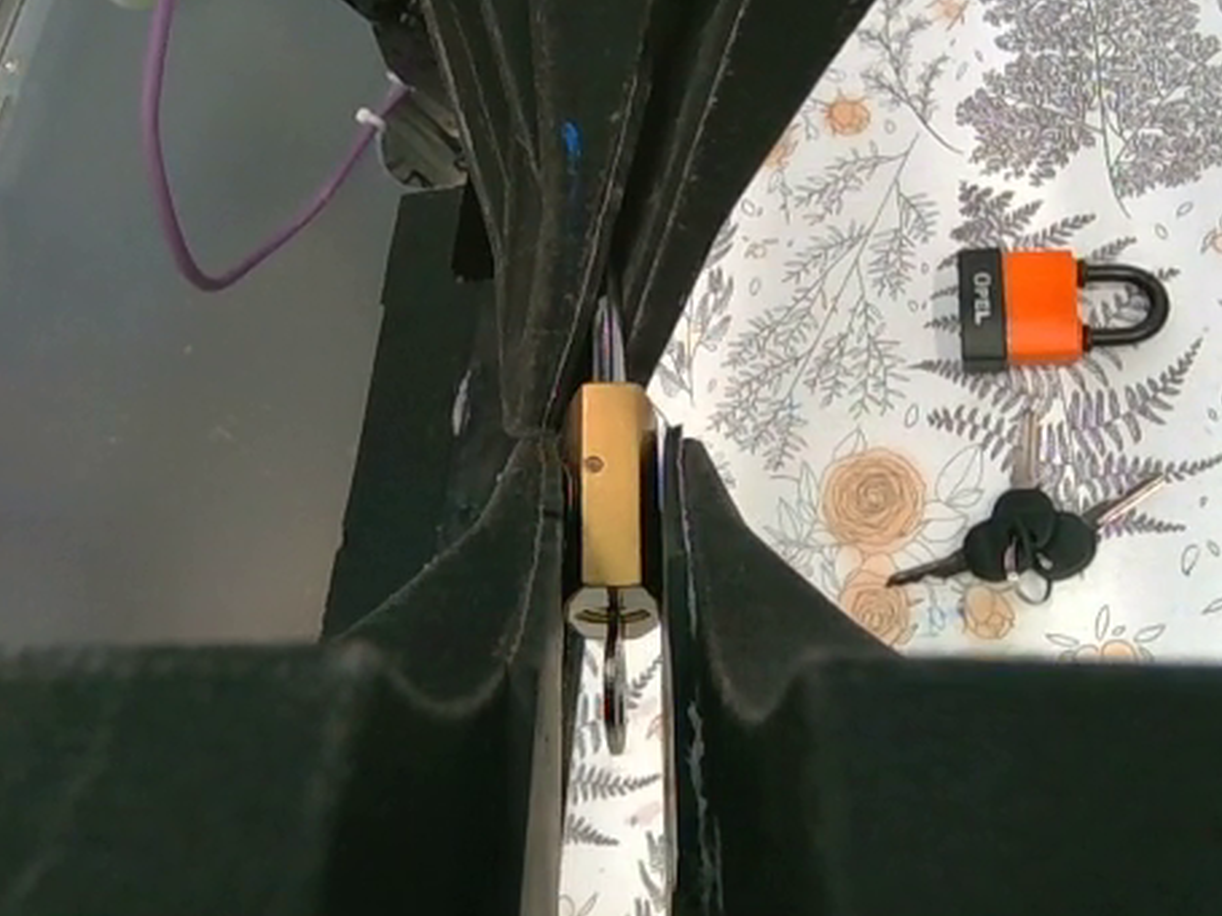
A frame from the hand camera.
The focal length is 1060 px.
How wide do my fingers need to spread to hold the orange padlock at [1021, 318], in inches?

1.6 inches

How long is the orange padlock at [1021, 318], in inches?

2.8 inches

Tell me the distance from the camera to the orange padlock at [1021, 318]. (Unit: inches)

14.9 inches

